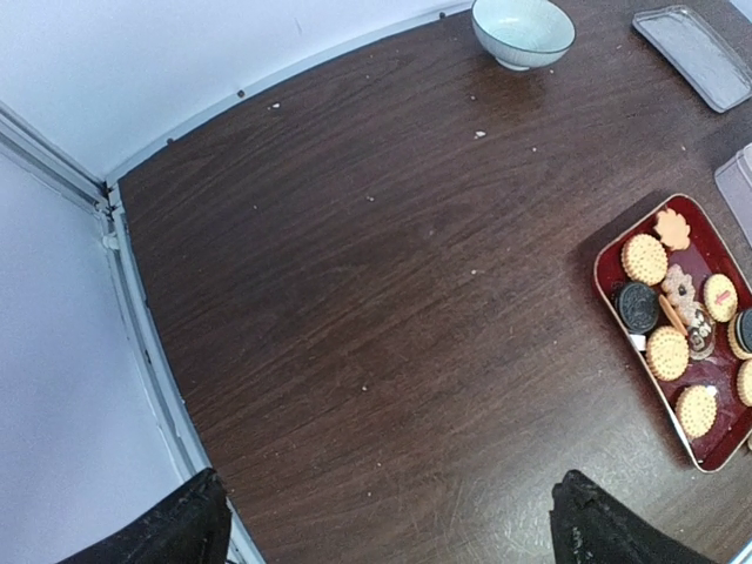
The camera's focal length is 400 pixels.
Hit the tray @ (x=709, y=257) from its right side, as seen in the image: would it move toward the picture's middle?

Yes

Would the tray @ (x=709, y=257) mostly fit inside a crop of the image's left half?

No

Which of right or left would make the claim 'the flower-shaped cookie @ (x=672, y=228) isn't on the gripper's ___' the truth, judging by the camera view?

Left

